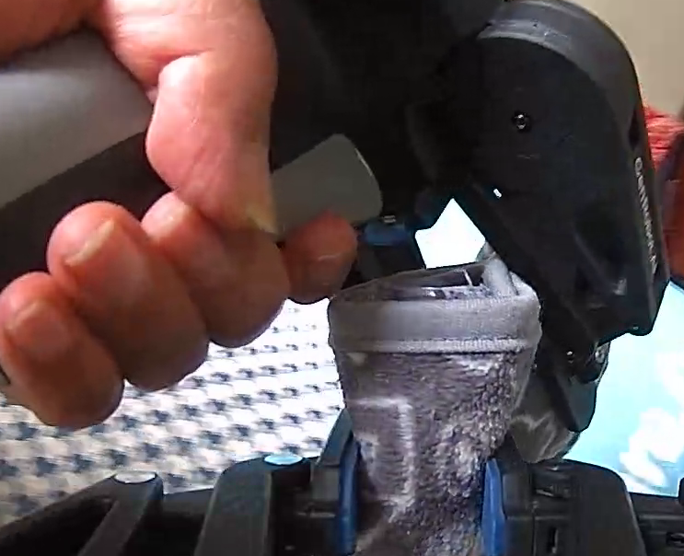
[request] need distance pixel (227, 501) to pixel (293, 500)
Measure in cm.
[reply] 1.3 centimeters
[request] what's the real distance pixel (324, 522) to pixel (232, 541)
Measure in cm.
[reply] 2.1 centimeters
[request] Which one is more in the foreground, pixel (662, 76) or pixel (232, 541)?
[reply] pixel (232, 541)
